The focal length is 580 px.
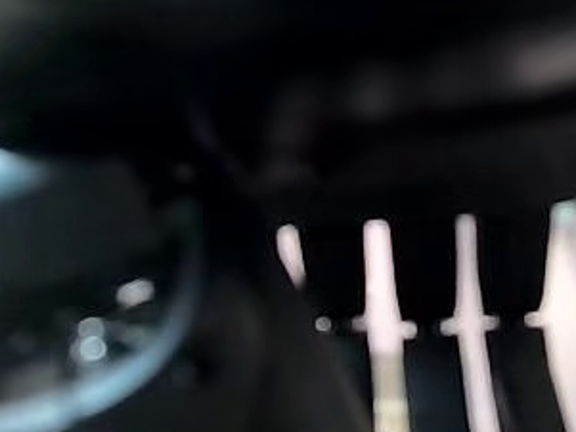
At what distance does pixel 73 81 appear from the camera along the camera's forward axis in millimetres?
59

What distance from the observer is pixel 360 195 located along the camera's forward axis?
0.076 m

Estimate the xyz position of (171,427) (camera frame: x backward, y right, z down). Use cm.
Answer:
(-6.1, -1.1, 2.1)

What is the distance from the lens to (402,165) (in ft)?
0.218

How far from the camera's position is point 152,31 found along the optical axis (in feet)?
0.178

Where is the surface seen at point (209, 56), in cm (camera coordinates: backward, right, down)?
(-5.6, -0.7, -1.4)

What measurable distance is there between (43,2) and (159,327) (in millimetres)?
30

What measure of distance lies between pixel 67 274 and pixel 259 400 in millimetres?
23

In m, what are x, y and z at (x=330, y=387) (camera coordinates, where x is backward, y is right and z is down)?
(-0.074, 0.005, 0.022)

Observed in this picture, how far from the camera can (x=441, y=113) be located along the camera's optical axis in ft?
0.197

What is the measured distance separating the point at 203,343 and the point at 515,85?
0.136 feet

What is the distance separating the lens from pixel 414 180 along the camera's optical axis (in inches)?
2.76

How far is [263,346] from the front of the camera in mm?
65

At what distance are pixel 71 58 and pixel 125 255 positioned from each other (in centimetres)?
1.9

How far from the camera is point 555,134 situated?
6.3 cm

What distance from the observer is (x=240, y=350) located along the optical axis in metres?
0.063
